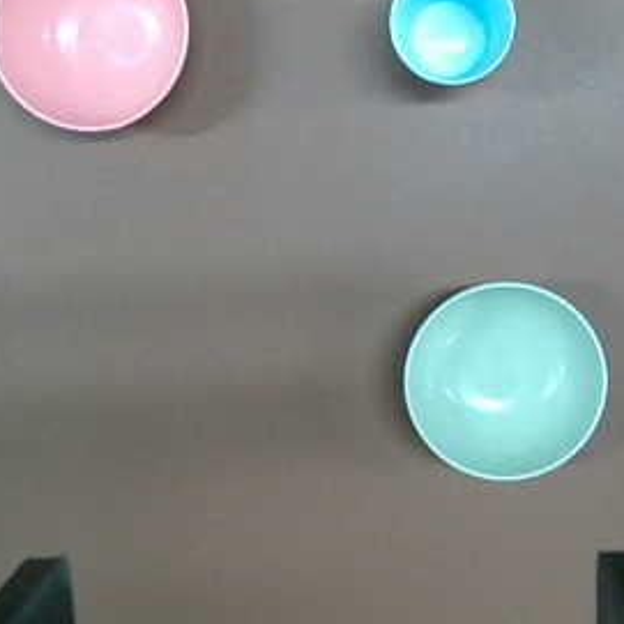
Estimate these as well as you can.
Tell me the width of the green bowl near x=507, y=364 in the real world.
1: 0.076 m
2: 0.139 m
2
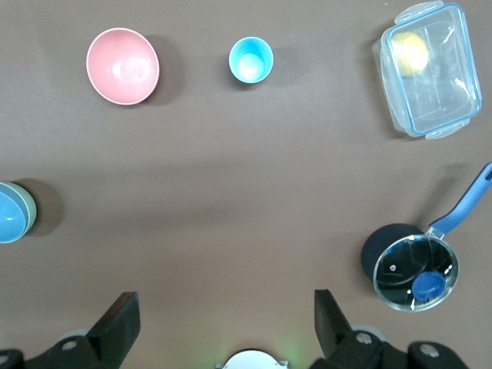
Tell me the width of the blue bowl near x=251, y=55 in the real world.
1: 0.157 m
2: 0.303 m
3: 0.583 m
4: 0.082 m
4
